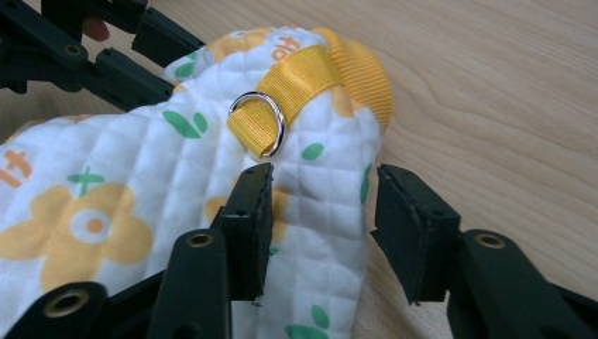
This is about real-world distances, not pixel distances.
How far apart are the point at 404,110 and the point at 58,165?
0.488 feet

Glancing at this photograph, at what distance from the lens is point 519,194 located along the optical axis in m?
0.128

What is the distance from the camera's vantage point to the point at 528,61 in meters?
0.166

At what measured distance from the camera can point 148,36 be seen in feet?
0.507

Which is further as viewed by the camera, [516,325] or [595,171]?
[595,171]

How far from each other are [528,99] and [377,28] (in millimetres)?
98

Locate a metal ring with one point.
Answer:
(257, 122)

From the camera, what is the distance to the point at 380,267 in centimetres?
12.2

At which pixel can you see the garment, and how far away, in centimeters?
[310,205], 10.6 centimeters

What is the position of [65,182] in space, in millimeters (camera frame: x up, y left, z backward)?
(-4, 69, -90)

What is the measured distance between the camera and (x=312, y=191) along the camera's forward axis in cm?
10.5

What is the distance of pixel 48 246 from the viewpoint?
3.32 inches

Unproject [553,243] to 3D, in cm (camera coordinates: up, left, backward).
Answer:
(-2.9, -9.8, -11.7)

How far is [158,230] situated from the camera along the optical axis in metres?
0.098

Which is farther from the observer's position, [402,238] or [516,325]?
[402,238]

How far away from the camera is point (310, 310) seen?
0.324ft

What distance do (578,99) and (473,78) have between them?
0.047 m

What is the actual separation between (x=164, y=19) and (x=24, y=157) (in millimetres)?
99

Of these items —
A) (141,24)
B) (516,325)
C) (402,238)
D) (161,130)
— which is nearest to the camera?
(516,325)

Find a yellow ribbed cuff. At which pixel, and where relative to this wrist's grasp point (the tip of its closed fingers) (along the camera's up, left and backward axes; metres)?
(360, 69), offset (0.047, -0.017, -0.014)

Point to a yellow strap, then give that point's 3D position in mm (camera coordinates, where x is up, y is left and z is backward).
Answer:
[292, 89], at (28, 2, -107)
